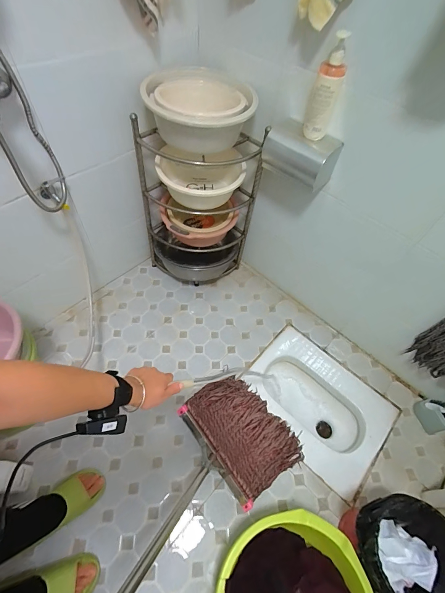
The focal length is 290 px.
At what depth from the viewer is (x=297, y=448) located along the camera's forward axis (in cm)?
107.5

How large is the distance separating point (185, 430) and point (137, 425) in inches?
6.91

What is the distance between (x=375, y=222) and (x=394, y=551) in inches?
38.54

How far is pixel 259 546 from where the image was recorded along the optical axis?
84.8 cm

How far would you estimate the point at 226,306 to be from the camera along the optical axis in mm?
1403

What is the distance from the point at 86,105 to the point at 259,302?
103.6 cm

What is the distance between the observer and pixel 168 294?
140.6 centimetres

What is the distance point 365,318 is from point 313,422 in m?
0.508

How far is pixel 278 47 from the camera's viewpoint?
0.881 m

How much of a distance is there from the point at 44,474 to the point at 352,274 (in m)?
1.353

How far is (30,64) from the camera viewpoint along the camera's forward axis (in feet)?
2.625

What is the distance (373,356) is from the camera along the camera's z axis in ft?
4.271

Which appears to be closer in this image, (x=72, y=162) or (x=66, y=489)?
(x=66, y=489)

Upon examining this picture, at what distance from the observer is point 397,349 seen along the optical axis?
121.4 cm

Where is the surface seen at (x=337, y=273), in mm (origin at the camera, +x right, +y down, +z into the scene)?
(509, -104, 1289)

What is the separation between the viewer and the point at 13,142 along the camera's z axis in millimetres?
785

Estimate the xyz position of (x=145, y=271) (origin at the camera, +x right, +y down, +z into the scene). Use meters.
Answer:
(-0.387, -0.124, 1.474)

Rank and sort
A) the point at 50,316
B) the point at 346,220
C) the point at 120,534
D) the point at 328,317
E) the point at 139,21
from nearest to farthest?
the point at 139,21 → the point at 120,534 → the point at 346,220 → the point at 50,316 → the point at 328,317

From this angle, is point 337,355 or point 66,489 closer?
point 66,489

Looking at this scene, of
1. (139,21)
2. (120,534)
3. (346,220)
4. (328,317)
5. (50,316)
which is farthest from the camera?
(328,317)

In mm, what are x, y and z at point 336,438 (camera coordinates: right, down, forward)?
(475, 595, 1220)

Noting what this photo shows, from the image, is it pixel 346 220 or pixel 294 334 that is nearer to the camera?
pixel 346 220

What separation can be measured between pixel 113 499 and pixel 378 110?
4.568 feet
